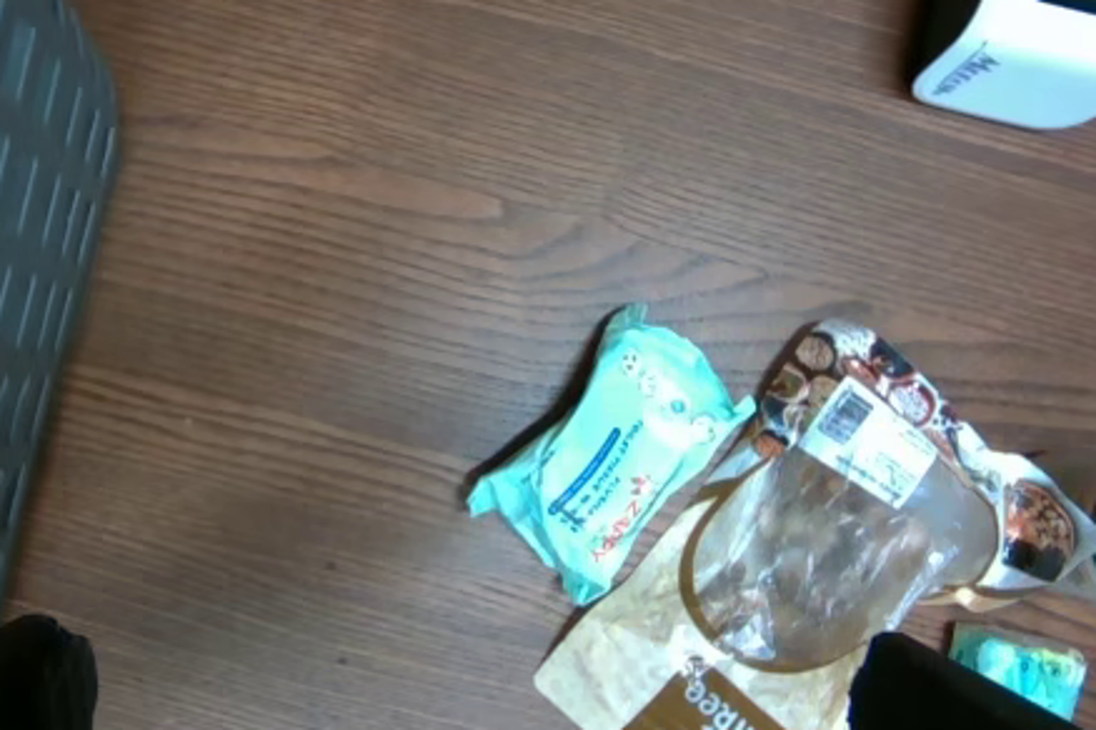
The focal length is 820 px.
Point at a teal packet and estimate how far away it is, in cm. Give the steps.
Location: (581, 486)
Endpoints: (534, 546), (696, 349)
Apparent span = √((696 − 534)² + (546 − 349)²) = 255 px
Real span ≈ 11.5 cm
Depth = focal length × real span / apparent span = 820 × 11.5 / 255 = 37.0 cm
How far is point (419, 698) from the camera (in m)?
0.378
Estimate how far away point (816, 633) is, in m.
0.352
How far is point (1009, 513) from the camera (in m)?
0.342
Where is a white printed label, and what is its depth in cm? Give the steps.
Location: (859, 438)
Endpoints: (846, 478), (895, 412)
Apparent span = √((895 − 846)² + (478 − 412)²) = 82 px
Real span ≈ 3.7 cm
Depth = focal length × real span / apparent span = 820 × 3.7 / 82 = 37.0 cm
